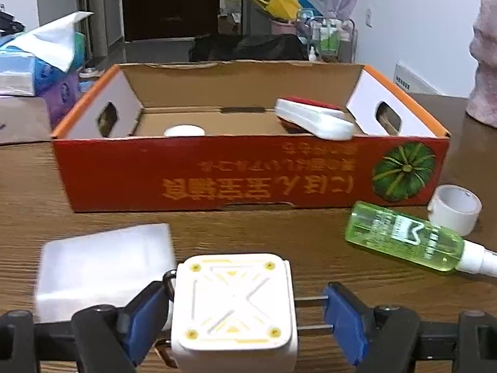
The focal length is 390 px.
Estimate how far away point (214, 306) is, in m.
0.125
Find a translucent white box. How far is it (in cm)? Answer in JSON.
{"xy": [104, 269], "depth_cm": 20.4}
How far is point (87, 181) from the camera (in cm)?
29.2
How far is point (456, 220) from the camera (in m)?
0.288
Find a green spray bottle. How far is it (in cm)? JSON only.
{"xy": [406, 240], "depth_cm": 25.5}
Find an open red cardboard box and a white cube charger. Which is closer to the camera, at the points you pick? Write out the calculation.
Open red cardboard box: pixel (250, 185), depth ≈ 30.4 cm
White cube charger: pixel (234, 305), depth ≈ 12.5 cm
Compare the depths: 12.5 < 30.4
Closer: white cube charger
